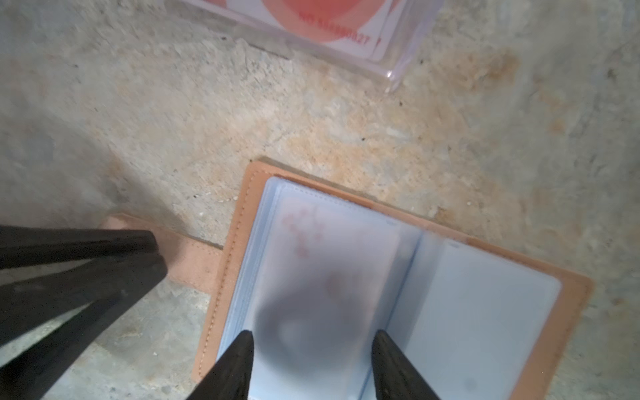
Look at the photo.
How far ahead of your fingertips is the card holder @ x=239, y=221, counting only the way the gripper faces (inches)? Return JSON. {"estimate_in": 1.2}
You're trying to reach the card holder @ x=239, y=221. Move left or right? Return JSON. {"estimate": "left"}
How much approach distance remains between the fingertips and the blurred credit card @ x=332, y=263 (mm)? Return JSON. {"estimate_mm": 23}
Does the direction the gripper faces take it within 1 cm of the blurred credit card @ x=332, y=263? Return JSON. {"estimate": false}
